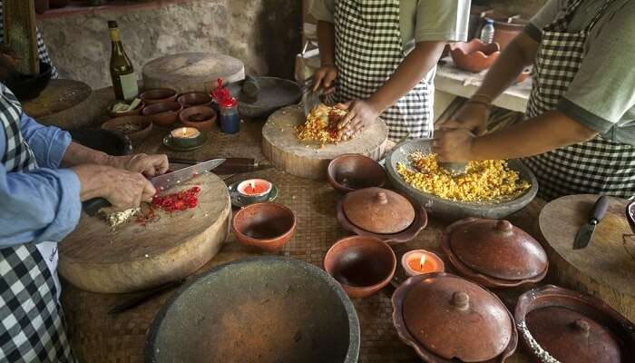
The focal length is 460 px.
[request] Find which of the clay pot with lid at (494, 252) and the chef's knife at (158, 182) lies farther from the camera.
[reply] the chef's knife
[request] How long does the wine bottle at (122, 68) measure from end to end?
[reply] 29.1 cm
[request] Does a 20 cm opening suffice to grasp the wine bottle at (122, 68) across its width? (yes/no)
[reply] yes
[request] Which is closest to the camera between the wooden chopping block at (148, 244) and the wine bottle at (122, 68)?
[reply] the wooden chopping block
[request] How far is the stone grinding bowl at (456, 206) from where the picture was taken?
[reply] 107.3 cm
